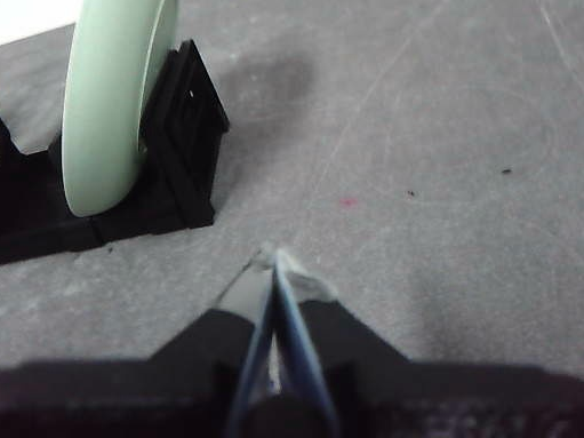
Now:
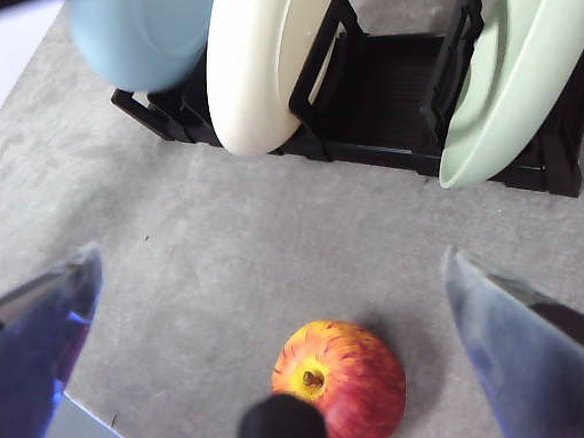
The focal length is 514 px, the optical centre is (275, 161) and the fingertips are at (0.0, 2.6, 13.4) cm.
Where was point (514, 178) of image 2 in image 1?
[159, 226]
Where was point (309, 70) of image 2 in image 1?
out of view
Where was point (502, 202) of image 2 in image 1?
[148, 249]
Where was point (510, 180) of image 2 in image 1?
[155, 228]
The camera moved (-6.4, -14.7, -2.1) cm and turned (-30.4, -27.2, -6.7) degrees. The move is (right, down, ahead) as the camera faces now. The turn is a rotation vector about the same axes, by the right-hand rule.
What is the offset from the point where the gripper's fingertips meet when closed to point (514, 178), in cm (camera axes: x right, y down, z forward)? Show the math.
Same point in image 1: (159, 226)
Lens distortion: small
With the camera's turn undone = (159, 226) rotated by (30.4, 27.2, 6.7) degrees = (425, -65)
Shift in y = -65 - 178 = -243 px
Pixels from centre = -65 - 161 = -226 px
Depth = (focal length · move down - pixels from centre · move ahead) / shift = (514 · (-14.7) - (-226) · (-2.1)) / (-243) = (-7555.8 - 474.6) / (-243) = -8030.4 / (-243) = 33.0 cm
Right of the camera = (x - centre x) · depth / focal length = (514 - 275) · 33.0 / 514 = 15.3 cm
Down from the camera = (y - centre y) · depth / focal length = (178 - 161) · 33.0 / 514 = 1.1 cm
Offset = (right, down, depth) - fingertips = (15.3, 1.1, 33.0) - (0.0, 2.6, 13.4) = (15.3, -1.5, 19.6) cm
Would the fingertips close on that exact spot? no
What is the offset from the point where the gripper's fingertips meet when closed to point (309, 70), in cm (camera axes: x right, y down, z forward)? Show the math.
Same point in image 1: out of view, so can't triangulate
Estimated depth ≈ 38.1 cm
Right of the camera = (x - centre x) · depth / focal length = (309 - 275) · 38.1 / 514 = 2.5 cm
Down from the camera = (y - centre y) · depth / focal length = (70 - 161) · 38.1 / 514 = -6.7 cm
Offset = (right, down, depth) - fingertips = (2.5, -6.7, 38.1) - (0.0, 2.6, 13.4) = (2.5, -9.3, 24.7) cm
Would the fingertips close on that exact spot? no
